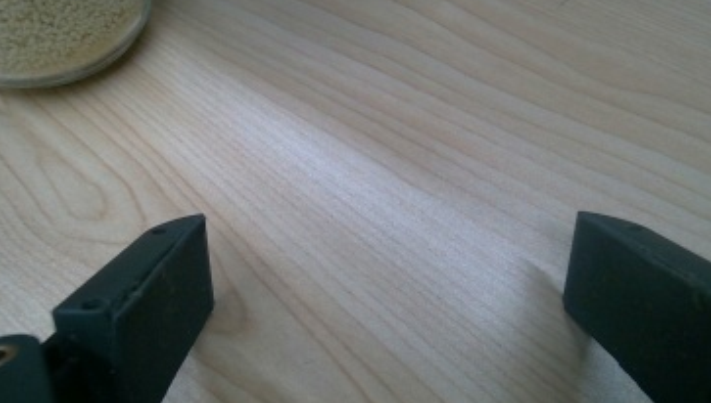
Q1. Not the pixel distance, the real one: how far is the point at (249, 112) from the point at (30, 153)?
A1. 2.1 inches

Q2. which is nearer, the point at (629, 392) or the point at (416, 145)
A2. The point at (629, 392)

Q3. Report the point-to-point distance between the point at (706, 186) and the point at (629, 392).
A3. 2.0 inches

